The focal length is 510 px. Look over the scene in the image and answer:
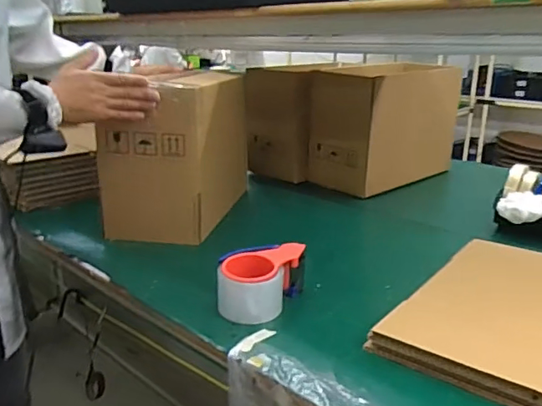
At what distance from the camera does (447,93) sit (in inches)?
54.76

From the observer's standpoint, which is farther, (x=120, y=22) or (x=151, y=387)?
(x=120, y=22)

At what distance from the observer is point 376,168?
4.242 feet

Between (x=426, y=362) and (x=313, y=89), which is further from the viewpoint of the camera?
(x=313, y=89)

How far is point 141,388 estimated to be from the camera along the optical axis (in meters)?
1.36

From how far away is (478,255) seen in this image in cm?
86.5

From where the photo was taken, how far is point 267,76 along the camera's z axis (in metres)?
1.38

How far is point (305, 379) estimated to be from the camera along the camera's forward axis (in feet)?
1.92

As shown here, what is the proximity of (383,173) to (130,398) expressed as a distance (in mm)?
887

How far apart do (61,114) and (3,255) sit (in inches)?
10.84

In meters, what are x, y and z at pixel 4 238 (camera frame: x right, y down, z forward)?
(-0.468, 0.063, 0.894)

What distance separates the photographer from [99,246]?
100.2cm

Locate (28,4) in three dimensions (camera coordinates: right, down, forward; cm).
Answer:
(-46.4, -37.9, 97.1)

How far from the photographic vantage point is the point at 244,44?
133.2 cm

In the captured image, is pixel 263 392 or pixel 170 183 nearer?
pixel 263 392

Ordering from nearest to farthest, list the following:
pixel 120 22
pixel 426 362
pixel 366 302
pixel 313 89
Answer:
pixel 426 362 → pixel 366 302 → pixel 313 89 → pixel 120 22

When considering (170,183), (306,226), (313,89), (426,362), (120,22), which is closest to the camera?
(426,362)

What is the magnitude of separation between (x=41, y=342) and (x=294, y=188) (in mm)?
710

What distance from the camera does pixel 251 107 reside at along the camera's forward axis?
1444 millimetres

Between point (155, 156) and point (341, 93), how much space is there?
537 millimetres

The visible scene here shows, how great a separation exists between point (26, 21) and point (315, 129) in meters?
0.72

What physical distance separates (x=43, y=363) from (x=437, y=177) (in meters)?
1.16

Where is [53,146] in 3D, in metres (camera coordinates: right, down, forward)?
(-0.339, -0.088, 0.793)
